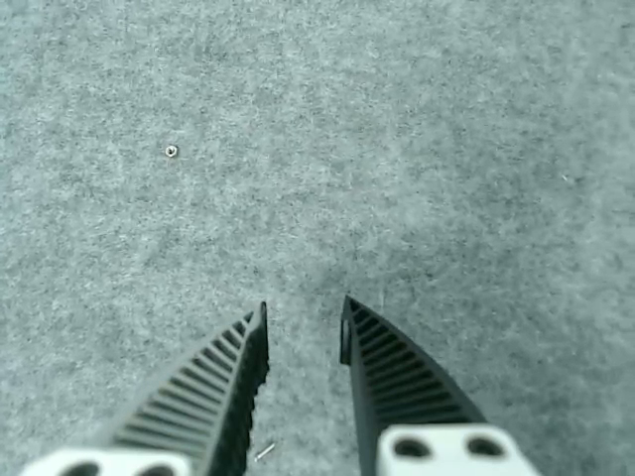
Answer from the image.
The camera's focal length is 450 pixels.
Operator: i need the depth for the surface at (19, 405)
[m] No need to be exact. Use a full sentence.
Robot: In camera coordinates, the surface at (19, 405) has a depth of 0.17 metres.
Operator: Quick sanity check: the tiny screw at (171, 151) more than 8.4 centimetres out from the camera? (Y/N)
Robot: Y
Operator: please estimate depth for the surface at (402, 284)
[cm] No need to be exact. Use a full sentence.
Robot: Relative to the camera, the surface at (402, 284) sits at a depth of 17 centimetres.
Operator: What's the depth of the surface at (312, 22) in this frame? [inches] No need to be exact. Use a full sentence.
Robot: Looking through the camera, the surface at (312, 22) is about 7 inches away.
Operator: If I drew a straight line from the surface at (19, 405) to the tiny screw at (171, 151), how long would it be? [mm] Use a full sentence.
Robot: The tiny screw at (171, 151) lies at a distance from the surface at (19, 405) of about 111 millimetres.
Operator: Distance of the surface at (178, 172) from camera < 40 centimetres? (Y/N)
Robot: Y
